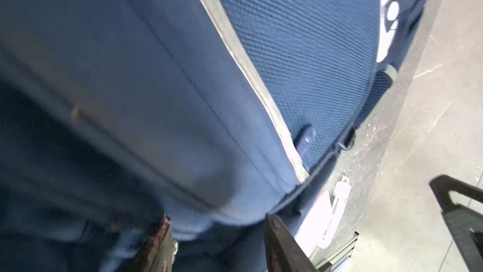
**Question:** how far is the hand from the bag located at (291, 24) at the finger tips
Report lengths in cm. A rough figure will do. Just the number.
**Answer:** 9

